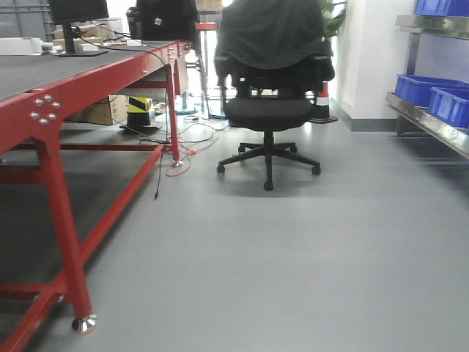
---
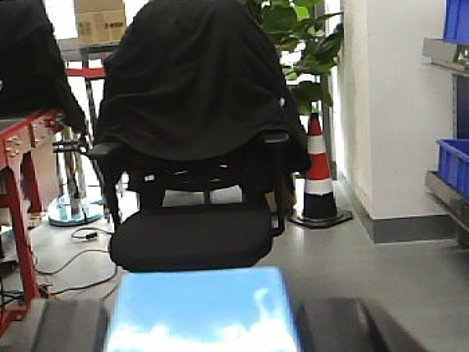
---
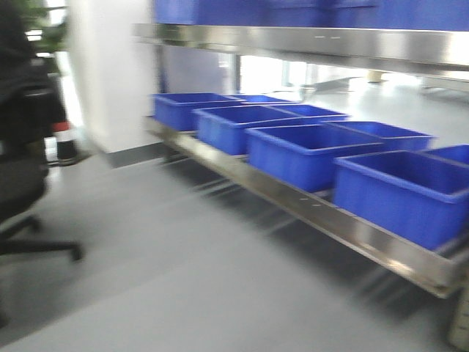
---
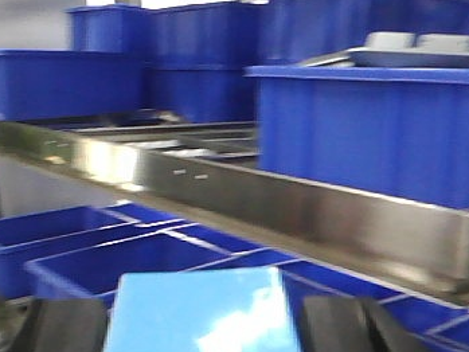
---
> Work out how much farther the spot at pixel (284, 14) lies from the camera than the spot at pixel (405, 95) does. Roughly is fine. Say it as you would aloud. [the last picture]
Sixty-nine centimetres.
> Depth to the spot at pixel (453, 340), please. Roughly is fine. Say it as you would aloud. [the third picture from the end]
Two hundred seven centimetres.
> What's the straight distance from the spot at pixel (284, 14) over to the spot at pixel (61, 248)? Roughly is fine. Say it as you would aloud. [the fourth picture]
Seventy-nine centimetres.
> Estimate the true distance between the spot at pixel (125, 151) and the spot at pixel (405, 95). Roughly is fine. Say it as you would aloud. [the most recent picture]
Forty-eight centimetres.
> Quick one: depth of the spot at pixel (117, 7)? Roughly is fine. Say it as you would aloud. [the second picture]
Three hundred four centimetres.
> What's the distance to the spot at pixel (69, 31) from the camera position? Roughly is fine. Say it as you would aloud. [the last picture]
Two hundred twenty-nine centimetres.
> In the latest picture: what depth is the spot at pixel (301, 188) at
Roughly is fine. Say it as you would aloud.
Eighty-five centimetres.
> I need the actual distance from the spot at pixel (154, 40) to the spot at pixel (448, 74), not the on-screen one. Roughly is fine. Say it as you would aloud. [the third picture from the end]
One hundred eighteen centimetres.
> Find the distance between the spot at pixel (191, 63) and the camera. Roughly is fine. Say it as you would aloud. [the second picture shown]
Two hundred fifteen centimetres.
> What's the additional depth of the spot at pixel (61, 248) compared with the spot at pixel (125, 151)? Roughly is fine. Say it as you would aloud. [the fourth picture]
Sixty centimetres.
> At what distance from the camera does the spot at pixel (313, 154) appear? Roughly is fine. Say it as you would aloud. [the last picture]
Ninety-one centimetres.
